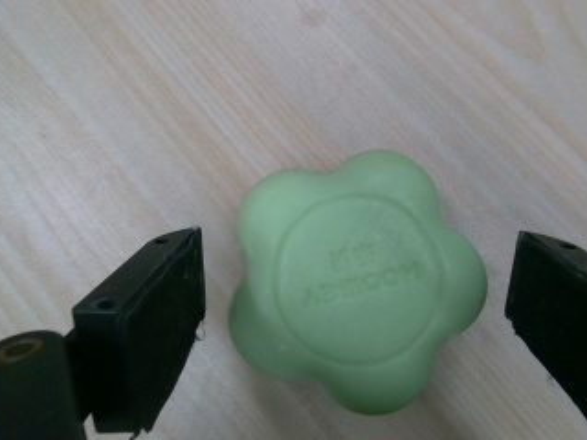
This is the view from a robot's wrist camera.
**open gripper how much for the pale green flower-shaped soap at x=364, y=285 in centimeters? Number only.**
6.0

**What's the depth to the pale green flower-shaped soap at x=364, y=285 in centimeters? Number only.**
9.1

